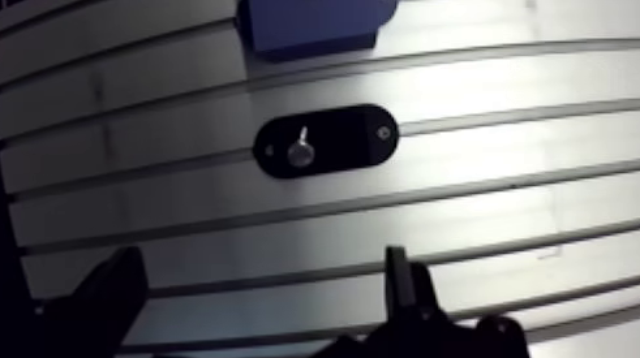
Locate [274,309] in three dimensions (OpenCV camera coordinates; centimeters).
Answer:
(-3.7, 10.2, 38.4)

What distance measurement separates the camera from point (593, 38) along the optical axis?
1.106ft

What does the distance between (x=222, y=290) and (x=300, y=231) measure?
82 millimetres

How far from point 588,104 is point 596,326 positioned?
183 mm

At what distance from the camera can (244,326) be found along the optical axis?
1.272ft

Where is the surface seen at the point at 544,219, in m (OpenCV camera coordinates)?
(0.173, 0.030, 0.358)

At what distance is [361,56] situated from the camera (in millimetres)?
357

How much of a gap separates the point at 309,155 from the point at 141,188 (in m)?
0.153

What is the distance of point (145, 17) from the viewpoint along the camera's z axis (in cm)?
36.5

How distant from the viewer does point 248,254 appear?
0.381 m

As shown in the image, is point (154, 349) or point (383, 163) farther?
point (154, 349)

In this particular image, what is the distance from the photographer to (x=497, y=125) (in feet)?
1.162

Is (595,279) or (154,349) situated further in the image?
(154,349)

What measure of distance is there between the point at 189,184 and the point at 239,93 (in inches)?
3.13

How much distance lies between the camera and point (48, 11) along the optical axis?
1.223ft

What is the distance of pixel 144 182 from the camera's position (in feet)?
1.252

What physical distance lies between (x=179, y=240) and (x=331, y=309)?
132mm

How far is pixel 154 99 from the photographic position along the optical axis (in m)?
0.373

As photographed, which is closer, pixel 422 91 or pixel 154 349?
pixel 422 91

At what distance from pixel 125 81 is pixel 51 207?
13.1 cm

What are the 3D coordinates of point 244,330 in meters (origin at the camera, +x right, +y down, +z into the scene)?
(-0.062, 0.121, 0.388)
